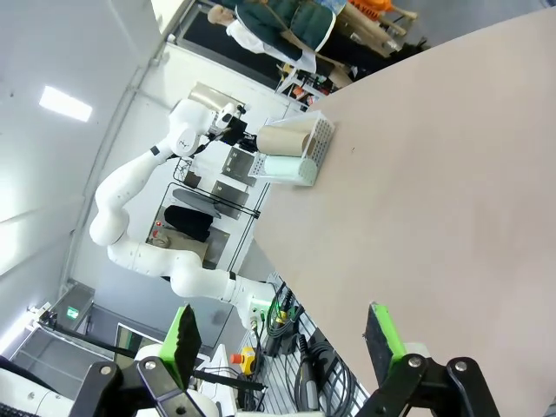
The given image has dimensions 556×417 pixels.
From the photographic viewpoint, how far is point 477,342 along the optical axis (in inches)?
10.19

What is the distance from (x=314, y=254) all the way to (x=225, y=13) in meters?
2.397

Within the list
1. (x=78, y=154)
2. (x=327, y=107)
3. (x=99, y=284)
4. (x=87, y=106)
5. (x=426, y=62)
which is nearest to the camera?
(x=426, y=62)

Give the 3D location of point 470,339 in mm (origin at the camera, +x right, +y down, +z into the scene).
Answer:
(199, 124, 269)

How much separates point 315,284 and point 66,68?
280.3 cm

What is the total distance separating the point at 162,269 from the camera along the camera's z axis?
1.031 metres

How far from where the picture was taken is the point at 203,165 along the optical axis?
166.51 inches

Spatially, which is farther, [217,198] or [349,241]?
[217,198]

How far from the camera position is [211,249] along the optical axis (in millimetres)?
4390

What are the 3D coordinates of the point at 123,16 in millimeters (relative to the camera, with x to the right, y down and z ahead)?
(-1590, -2091, 2504)

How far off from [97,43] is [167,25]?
1.681 metres

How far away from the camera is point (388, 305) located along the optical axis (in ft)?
1.354

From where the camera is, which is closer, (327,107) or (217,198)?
(327,107)

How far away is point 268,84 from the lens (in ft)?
14.065

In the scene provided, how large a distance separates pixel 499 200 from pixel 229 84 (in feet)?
14.457

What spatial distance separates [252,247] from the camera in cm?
439.8

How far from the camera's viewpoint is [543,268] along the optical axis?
0.219m

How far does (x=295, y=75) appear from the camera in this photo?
3.011 meters

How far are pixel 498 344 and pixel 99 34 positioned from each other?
11.085 ft

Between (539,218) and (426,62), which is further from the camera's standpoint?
(426,62)

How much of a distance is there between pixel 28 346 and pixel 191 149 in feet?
10.992

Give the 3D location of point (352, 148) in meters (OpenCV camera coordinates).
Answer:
(0.173, -0.168, 0.713)

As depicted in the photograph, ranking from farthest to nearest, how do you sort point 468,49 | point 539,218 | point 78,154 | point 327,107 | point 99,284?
1. point 99,284
2. point 78,154
3. point 327,107
4. point 468,49
5. point 539,218
